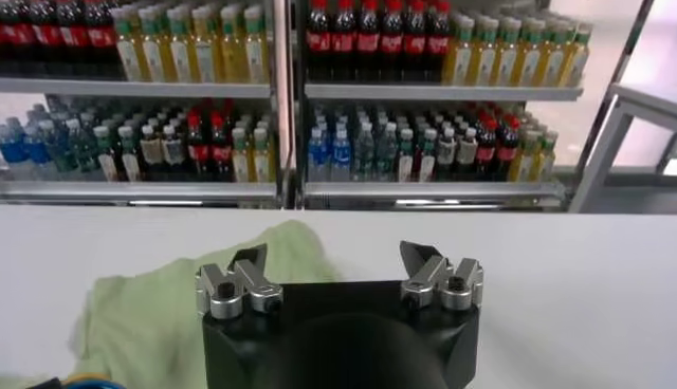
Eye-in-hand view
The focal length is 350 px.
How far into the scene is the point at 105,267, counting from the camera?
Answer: 24.8 cm
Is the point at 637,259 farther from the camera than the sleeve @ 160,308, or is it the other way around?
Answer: the point at 637,259
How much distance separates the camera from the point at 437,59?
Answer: 106.8 cm
